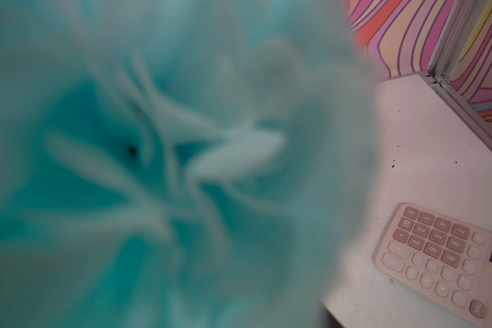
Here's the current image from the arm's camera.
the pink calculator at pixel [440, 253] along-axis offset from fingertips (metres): 0.119
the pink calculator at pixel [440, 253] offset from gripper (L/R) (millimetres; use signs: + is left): -302
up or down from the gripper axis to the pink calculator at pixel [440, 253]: down
